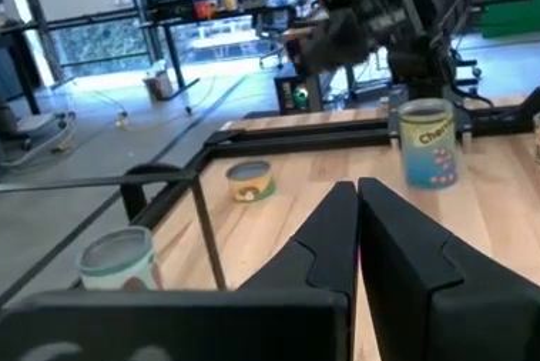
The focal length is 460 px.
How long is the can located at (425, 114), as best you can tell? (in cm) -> I'd put the can located at (425, 114) at 11.4 cm.
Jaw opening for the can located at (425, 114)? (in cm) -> It's about 6.5 cm across.
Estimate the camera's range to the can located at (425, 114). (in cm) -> 57.4 cm from the camera.
